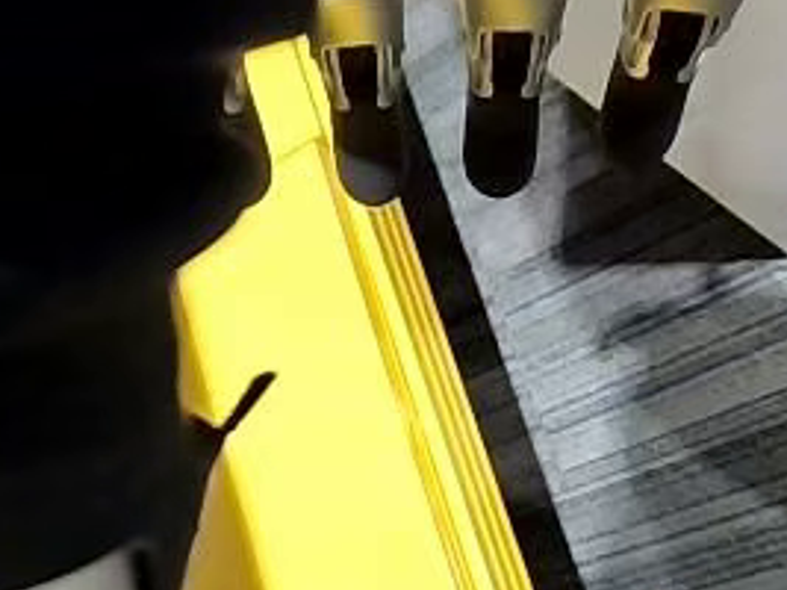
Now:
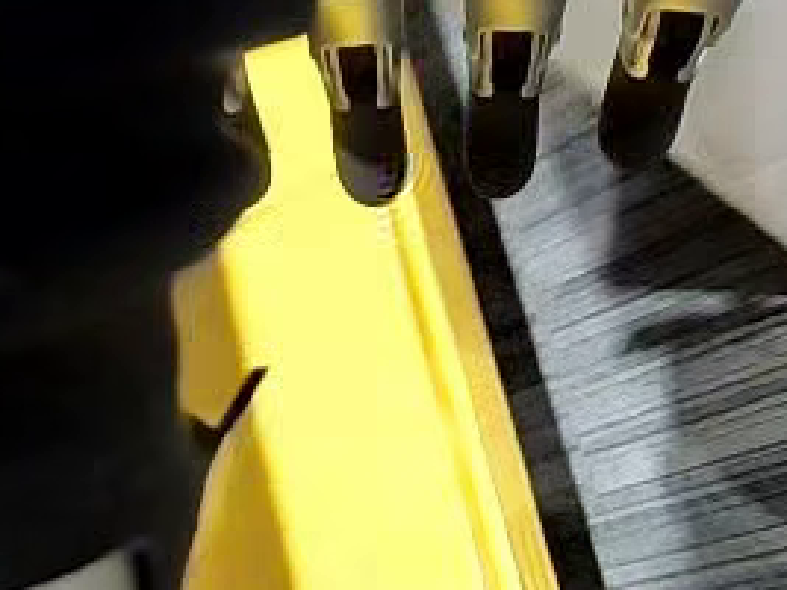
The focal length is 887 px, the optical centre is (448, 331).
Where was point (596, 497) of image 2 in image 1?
[561, 474]
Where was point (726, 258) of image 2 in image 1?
[673, 231]
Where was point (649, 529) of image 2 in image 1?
[614, 503]
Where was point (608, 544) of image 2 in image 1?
[575, 520]
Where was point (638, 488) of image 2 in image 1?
[600, 463]
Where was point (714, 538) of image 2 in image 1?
[677, 507]
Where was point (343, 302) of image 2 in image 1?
[293, 292]
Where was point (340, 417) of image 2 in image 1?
[297, 408]
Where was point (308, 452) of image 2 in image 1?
[266, 445]
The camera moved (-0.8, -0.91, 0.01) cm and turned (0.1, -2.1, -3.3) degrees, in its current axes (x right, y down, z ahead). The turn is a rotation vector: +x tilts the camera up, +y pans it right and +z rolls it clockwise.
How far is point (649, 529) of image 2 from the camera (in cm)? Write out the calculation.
Match in image 1: (614, 503)
Lens distortion: small
Corrected for the turn = (614, 503) rotated by (-0.1, 2.1, 3.3) degrees = (638, 516)
Disparity in y = 516 - 529 = -13 px
Pixels from centre = 516 - 331 = 185 px
Depth = (focal length * move down - pixels from centre * move ahead) / disparity = (887 * (-0.91) - 185 * 0.01) / (-13) = (-807.17 - 1.85) / (-13) = -809.02 / (-13) = 62.2 cm
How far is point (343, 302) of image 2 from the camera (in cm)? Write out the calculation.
Match in image 1: (293, 292)
Lens distortion: small
Corrected for the turn = (293, 292) rotated by (-0.1, 2.1, 3.3) degrees = (329, 286)
Disparity in y = 286 - 302 = -16 px
Pixels from centre = 286 - 331 = -45 px
Depth = (focal length * move down - pixels from centre * move ahead) / disparity = (887 * (-0.91) - (-45) * 0.01) / (-16) = (-807.17 - (-0.45)) / (-16) = -806.72 / (-16) = 50.4 cm
